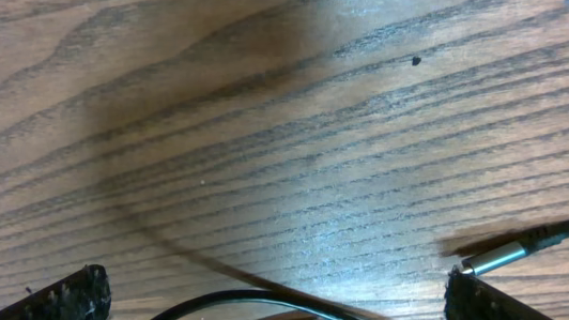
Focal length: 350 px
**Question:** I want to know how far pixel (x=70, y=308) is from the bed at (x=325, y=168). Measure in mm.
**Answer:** Not in frame.

**Question:** Where in the image can you see a metal-tipped plug?
**Answer:** (x=491, y=259)

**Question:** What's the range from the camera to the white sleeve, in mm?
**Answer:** Not found.

